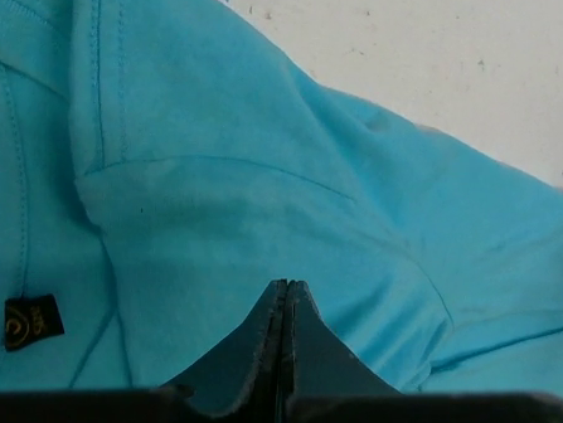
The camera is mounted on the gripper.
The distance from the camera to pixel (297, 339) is 0.097 m.
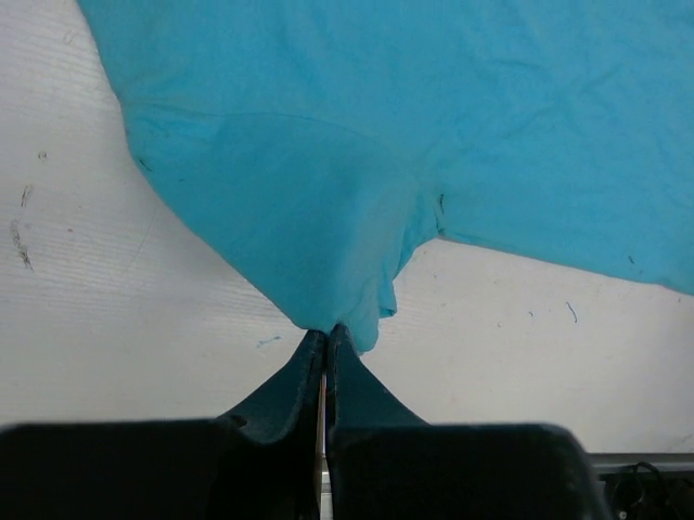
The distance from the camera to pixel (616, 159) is 0.343 m.
